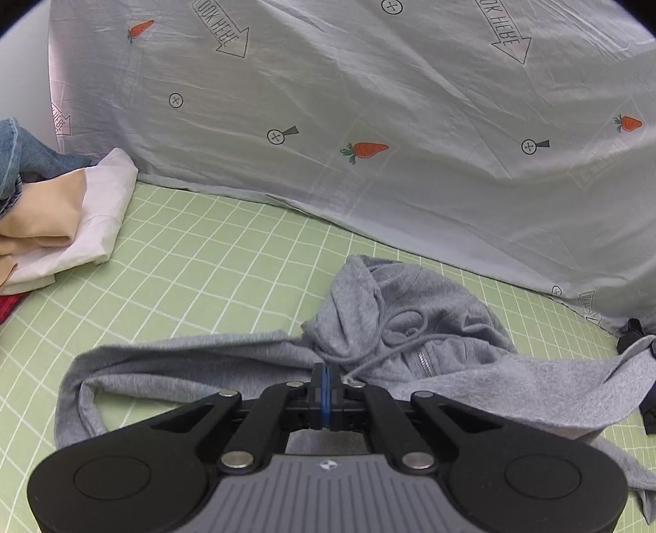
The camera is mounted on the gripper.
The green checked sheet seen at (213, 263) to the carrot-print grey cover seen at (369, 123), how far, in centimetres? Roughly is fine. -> Approx. 30 centimetres
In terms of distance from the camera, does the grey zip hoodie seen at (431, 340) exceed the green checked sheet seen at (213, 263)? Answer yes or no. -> No
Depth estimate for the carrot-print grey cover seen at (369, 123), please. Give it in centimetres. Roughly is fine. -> Approx. 39 centimetres
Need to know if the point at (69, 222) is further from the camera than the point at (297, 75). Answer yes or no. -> No
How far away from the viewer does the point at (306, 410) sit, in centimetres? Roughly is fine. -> Approx. 10 centimetres
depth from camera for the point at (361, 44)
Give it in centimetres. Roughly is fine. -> Approx. 31 centimetres
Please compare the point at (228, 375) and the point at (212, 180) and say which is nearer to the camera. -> The point at (228, 375)
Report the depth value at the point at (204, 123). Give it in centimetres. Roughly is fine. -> Approx. 41 centimetres
